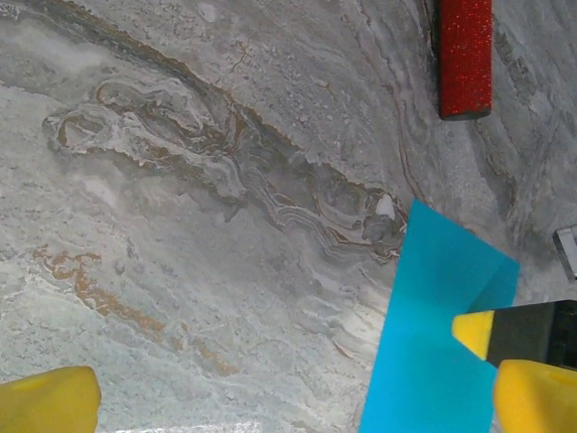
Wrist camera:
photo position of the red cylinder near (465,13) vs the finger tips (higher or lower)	Higher.
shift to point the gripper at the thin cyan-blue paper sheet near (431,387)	Right 122 millimeters and down 195 millimeters.
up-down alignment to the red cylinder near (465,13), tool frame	Up 97 millimeters.
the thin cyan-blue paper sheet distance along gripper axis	186 millimeters.
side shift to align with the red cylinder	Right 135 millimeters.
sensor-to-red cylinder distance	307 millimeters.
